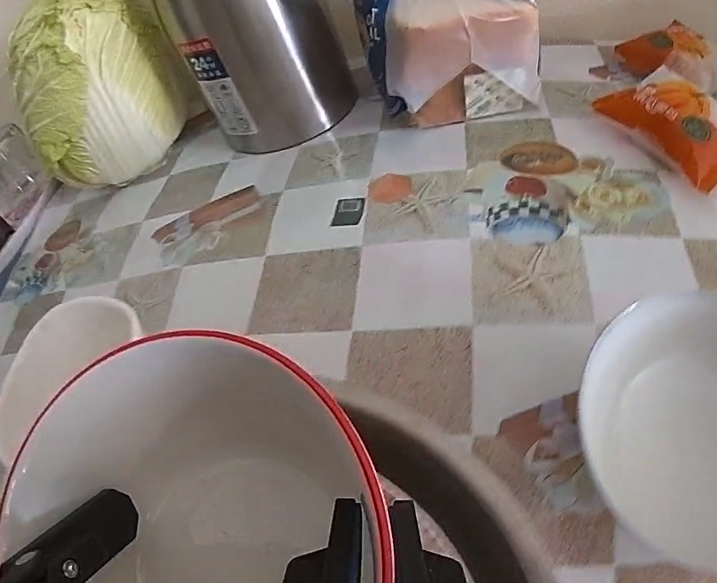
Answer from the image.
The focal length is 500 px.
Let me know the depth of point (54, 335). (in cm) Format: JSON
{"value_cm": 27}

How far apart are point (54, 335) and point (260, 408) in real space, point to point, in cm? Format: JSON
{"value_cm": 21}

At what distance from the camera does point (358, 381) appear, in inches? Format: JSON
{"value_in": 10}

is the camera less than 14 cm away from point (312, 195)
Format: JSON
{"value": false}

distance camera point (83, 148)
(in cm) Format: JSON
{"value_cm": 38}

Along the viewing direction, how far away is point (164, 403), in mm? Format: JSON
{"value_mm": 141}

